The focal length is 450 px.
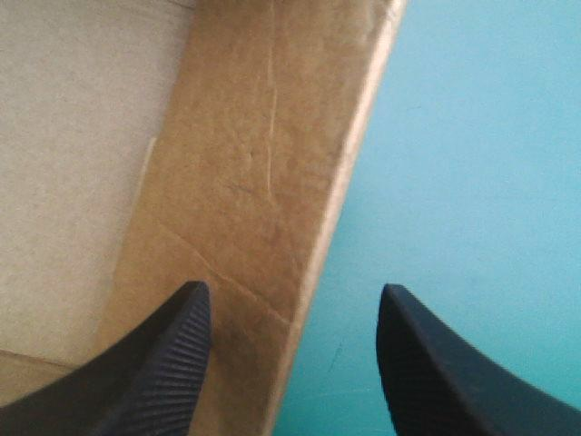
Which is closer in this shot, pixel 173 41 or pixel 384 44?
pixel 384 44

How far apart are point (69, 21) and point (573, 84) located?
220 mm

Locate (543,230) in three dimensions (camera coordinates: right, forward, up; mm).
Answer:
(120, 215, -16)

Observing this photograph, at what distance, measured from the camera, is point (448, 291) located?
0.216 meters

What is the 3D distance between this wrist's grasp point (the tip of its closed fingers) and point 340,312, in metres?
0.096

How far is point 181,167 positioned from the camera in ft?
0.531

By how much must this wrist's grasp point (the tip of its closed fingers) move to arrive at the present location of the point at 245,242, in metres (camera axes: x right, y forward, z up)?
(-0.013, -0.002, 0.020)

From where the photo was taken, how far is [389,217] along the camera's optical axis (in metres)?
0.208

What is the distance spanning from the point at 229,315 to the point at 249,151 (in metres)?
0.045

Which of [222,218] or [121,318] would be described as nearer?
[222,218]

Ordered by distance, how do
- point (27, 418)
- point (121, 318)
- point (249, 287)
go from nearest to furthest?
point (27, 418) < point (249, 287) < point (121, 318)

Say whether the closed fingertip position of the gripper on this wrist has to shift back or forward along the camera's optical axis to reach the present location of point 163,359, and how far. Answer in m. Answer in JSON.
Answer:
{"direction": "back", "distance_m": 0.039}

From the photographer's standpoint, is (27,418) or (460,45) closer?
(27,418)

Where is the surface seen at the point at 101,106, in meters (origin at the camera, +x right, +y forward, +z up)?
(-0.079, 0.190, 0.038)

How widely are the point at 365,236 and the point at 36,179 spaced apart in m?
0.146

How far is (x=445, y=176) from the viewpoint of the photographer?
0.207 metres

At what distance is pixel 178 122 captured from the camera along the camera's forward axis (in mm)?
172

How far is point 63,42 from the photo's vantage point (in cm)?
18.5

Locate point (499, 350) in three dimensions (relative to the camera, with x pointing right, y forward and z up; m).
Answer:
(0.103, 0.222, -0.075)

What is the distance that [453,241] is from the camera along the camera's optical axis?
212mm

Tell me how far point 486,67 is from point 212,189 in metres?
0.139

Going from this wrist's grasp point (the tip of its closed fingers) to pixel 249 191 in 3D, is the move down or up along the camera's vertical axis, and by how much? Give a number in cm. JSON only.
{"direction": "up", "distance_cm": 3.4}

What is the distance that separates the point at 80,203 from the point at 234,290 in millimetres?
108

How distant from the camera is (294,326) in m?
0.102

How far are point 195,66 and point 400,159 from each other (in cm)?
9.8

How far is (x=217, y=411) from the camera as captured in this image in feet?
0.398

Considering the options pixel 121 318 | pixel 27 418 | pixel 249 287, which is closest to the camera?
pixel 27 418
